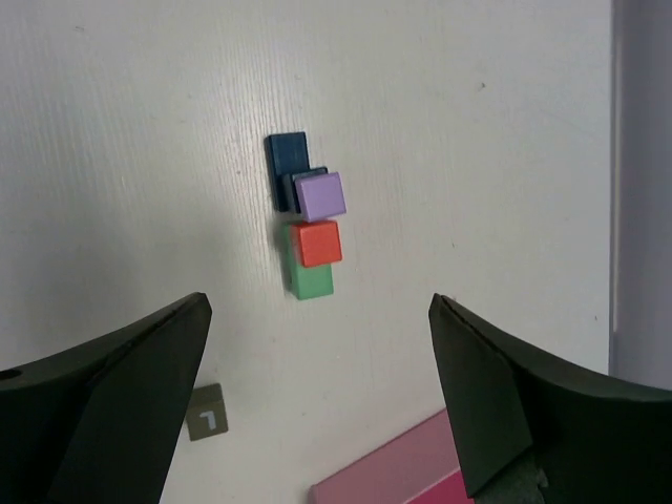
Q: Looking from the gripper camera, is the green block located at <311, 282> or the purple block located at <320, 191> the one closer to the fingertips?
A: purple block
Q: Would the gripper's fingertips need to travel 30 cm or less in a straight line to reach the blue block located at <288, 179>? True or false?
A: true
